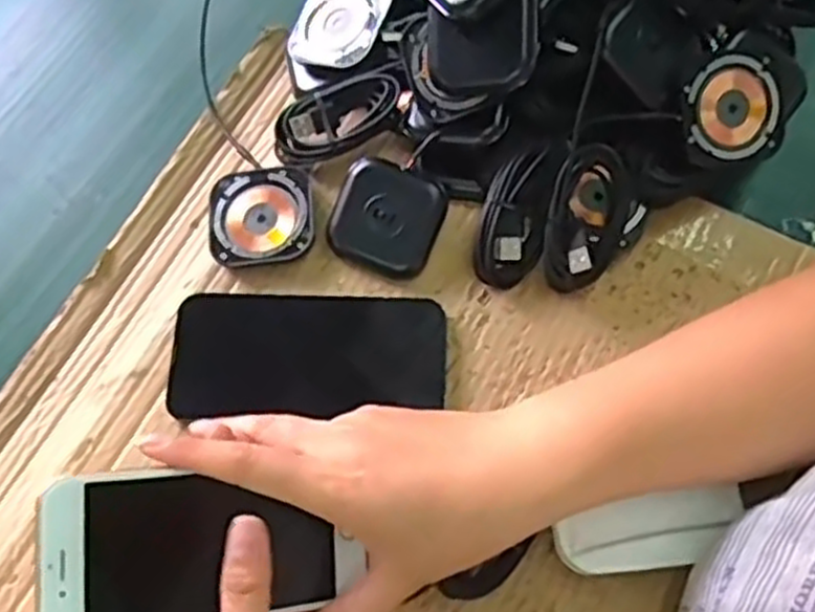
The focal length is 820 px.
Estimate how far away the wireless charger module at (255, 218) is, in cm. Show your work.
Opposite edges: (208, 217), (313, 217)
True span ≈ 5.9 cm
Apparent span = 313 - 208 = 105 px
Distance from the camera = focal length · true span / apparent span = 820 · 5.9 / 105 = 46.1 cm
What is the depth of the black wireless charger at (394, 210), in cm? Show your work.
Opposite edges: (338, 196), (436, 237)
True span ≈ 5.9 cm
Apparent span = √((436 - 338)² + (237 - 196)²) = 106 px
Distance from the camera = focal length · true span / apparent span = 820 · 5.9 / 106 = 45.6 cm
